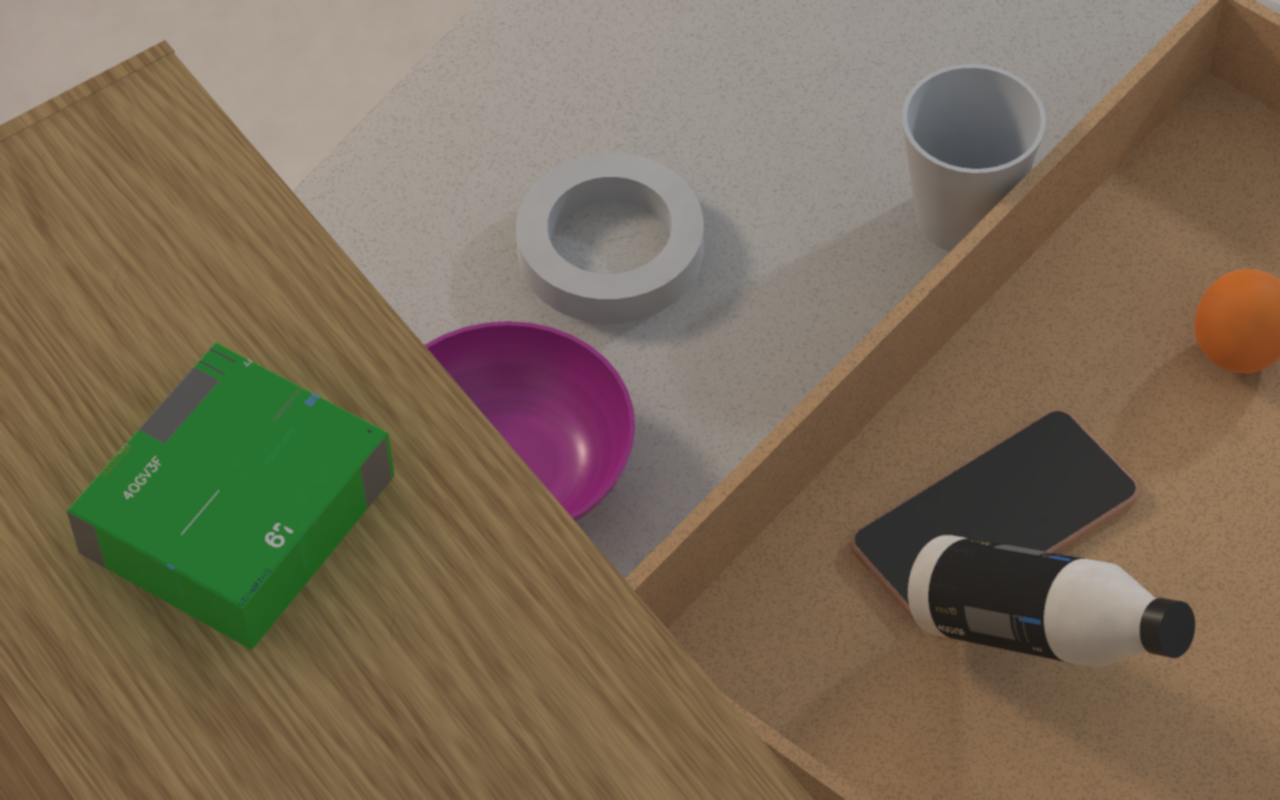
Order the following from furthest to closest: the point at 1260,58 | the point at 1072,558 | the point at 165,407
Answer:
the point at 1260,58 > the point at 1072,558 > the point at 165,407

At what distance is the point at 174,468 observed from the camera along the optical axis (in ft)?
3.476

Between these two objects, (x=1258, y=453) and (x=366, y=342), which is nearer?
(x=366, y=342)

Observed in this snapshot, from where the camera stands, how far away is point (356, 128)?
2030 millimetres

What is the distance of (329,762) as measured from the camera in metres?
1.024

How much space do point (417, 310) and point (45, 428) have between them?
845 millimetres

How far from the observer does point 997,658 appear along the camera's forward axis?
1.788 meters

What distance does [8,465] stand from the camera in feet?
3.591

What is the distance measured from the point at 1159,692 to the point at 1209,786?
2.48 inches

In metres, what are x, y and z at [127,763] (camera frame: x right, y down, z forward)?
(-0.164, 0.116, 1.025)

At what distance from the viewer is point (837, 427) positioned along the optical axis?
184.8cm

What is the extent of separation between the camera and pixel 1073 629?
168.0 cm

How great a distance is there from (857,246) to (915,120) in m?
0.088

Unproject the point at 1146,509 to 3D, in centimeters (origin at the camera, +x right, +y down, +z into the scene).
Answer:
(29.1, 6.3, 184.4)

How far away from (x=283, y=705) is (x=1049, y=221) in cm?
100.3

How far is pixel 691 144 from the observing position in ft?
6.615

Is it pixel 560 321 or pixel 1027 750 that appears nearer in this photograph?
pixel 1027 750
